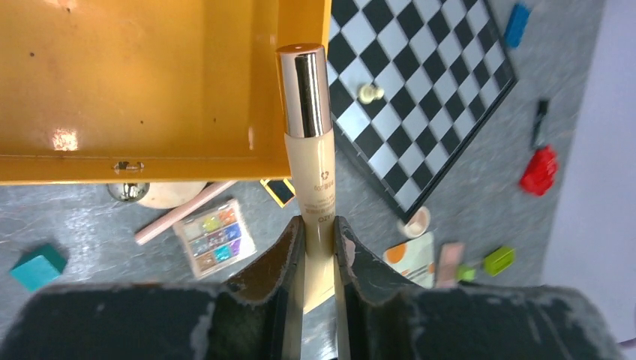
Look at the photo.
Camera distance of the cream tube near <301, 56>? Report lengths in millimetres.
Around 92 mm.
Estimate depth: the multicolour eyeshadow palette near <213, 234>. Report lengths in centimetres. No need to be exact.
I'd say 35 cm.
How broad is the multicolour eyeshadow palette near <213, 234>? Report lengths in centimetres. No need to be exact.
Somewhere near 7 cm.
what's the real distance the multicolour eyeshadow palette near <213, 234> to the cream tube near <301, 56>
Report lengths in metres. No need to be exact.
Close to 0.30 m.
